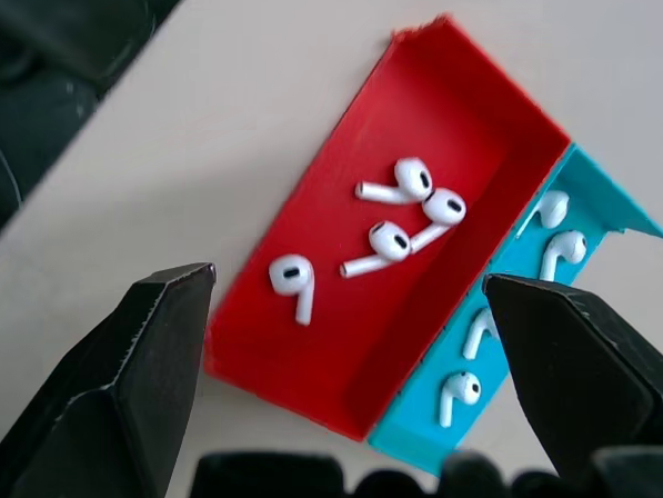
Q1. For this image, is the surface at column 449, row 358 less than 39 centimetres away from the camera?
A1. yes

